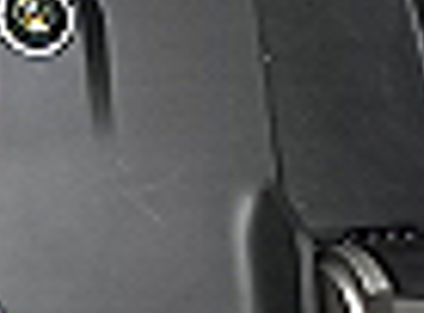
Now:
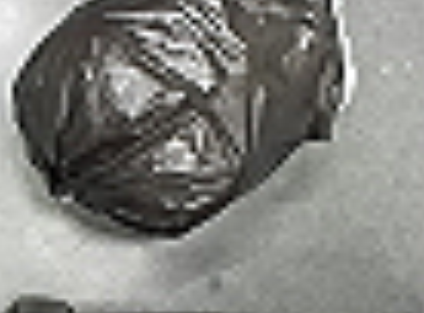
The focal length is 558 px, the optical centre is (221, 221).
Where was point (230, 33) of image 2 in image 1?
out of view
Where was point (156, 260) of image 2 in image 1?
out of view
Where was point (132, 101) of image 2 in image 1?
out of view
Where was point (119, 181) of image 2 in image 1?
out of view
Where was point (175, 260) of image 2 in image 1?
out of view
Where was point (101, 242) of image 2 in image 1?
out of view
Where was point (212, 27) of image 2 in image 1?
out of view
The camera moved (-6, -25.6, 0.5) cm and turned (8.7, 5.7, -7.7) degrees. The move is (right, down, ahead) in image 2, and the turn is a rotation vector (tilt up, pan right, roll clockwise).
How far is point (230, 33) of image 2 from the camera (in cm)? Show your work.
In image 1: out of view, so can't triangulate
Estimated depth ≈ 54.0 cm
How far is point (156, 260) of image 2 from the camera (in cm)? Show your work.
In image 1: out of view, so can't triangulate
Estimated depth ≈ 74.0 cm
